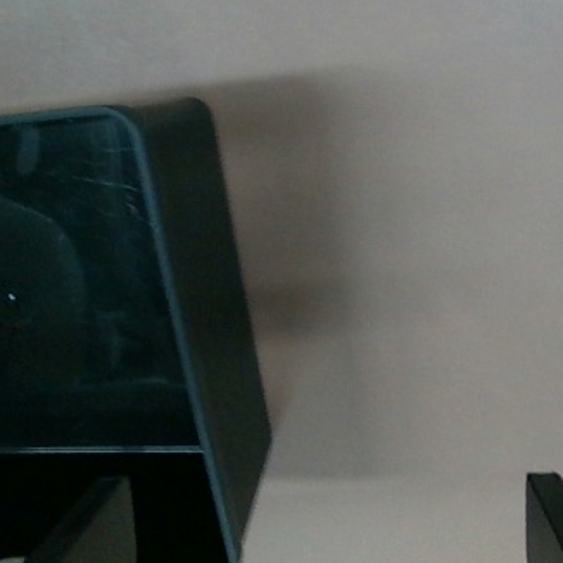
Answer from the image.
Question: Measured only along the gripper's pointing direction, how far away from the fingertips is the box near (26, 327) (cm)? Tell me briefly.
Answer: 23.0 centimeters.

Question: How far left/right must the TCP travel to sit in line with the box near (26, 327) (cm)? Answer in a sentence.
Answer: My estimate is 19.2 centimeters to the left.

